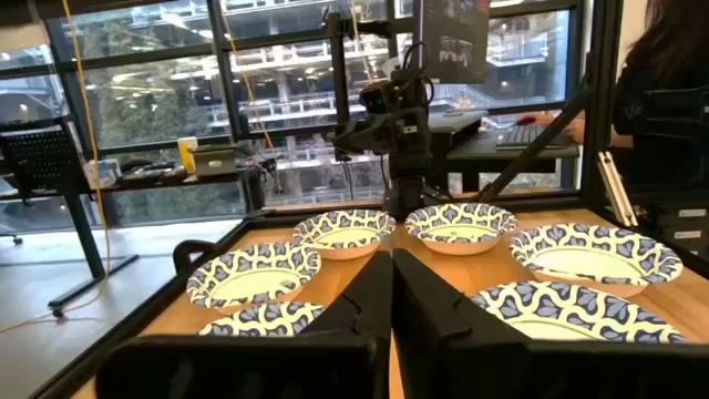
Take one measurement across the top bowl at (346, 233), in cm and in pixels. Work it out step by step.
Real span: about 18.3 cm
Opposite edges: (294, 238), (391, 231)
Span in pixels = sqrt((391 - 294)^2 + (238 - 231)^2) = 97 px
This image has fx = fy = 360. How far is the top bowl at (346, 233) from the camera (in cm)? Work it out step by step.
Depth = focal length * real span / span in pixels = 360 * 18.3 / 97 = 67.9 cm
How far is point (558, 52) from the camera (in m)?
2.936
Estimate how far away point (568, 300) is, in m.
0.368
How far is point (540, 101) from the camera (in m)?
3.006
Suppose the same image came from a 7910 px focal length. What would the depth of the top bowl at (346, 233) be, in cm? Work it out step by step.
Depth = focal length * real span / span in pixels = 7910 * 18.3 / 97 = 1492.3 cm
